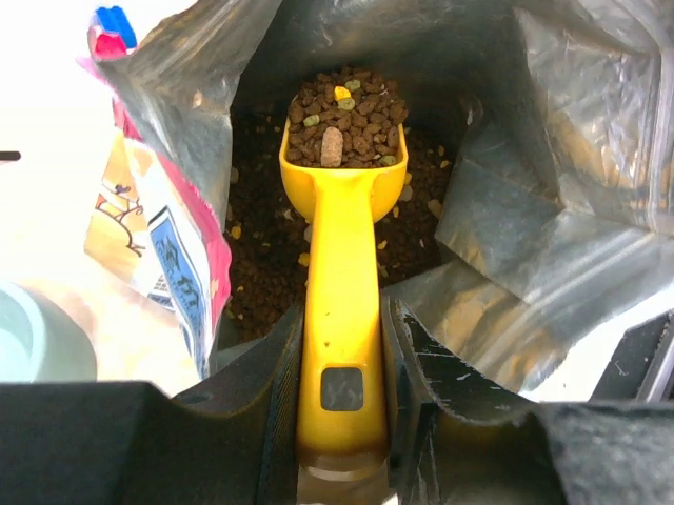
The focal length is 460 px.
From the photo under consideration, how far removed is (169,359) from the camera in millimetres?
350

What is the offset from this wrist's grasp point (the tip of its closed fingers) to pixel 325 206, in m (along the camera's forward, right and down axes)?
(0.015, -0.008, -0.036)

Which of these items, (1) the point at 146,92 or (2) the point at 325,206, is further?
(2) the point at 325,206

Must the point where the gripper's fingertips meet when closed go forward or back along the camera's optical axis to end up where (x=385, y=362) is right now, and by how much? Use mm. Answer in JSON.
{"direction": "back", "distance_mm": 33}

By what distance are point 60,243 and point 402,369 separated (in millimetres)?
395

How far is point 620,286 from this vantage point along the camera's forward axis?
0.443 feet

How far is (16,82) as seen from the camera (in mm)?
507

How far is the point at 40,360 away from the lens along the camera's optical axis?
11.32 inches

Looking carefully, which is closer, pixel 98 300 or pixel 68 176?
pixel 98 300

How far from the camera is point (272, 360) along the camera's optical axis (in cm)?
9.6

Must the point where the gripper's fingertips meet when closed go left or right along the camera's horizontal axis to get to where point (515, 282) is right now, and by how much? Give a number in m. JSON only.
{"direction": "right", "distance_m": 0.060}

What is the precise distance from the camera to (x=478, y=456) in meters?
0.047

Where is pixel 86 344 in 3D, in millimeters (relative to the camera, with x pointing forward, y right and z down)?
(342, -186, 69)

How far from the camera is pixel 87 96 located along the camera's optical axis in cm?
50.9

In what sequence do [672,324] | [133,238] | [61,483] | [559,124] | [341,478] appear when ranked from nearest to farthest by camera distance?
[61,483] → [341,478] → [559,124] → [133,238] → [672,324]

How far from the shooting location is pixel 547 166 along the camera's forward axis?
178 millimetres

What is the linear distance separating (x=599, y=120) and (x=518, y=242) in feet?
0.168

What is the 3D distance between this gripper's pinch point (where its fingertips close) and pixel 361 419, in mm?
48

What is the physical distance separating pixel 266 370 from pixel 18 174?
0.458 m

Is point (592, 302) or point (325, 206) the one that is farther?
point (325, 206)

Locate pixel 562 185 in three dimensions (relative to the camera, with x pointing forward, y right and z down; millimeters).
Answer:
(170, 86, -25)

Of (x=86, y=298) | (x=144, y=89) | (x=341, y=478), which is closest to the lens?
(x=341, y=478)

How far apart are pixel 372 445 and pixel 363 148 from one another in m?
0.138

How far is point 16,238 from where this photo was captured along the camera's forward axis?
393 millimetres

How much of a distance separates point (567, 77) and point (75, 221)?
40.7 cm

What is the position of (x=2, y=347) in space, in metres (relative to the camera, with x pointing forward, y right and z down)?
(0.330, -0.239, 0.068)

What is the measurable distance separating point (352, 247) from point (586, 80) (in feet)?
0.336
